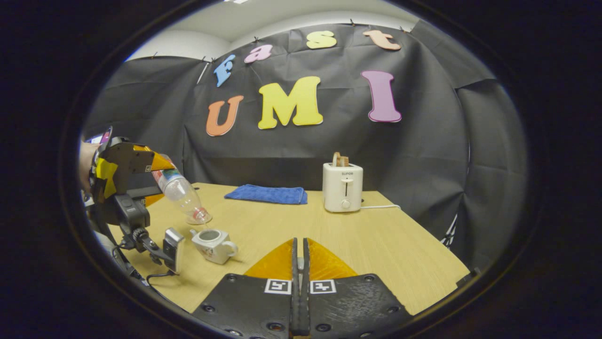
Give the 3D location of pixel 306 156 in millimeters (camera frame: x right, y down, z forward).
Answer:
(38, -156, 749)

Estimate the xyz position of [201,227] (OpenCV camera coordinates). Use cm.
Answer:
(-28.2, 14.2, 36.7)

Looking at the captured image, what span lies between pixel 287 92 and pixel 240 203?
694mm

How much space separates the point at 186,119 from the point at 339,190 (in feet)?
4.872

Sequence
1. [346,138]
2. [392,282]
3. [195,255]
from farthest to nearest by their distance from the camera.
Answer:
1. [346,138]
2. [195,255]
3. [392,282]

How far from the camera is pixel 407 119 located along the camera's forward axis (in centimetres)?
53.1

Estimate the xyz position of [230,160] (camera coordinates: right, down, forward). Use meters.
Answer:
(-0.443, -0.178, 0.921)

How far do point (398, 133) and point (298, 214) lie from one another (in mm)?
600

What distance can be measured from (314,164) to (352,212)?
0.346 metres

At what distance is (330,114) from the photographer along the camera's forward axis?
652 mm

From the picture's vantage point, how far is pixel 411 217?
636 millimetres

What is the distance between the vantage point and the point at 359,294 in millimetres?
53

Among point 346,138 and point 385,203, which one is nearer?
point 385,203

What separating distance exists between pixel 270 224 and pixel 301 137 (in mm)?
510

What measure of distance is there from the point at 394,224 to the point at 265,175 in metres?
0.695

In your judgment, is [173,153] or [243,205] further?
[173,153]

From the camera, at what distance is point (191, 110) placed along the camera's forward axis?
41.30 inches

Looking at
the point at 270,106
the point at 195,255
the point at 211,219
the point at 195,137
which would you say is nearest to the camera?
the point at 195,255

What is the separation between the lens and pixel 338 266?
88 mm

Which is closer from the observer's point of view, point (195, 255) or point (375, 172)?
point (195, 255)

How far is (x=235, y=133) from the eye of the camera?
88.5cm

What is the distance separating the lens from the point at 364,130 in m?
0.619

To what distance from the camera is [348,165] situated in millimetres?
561
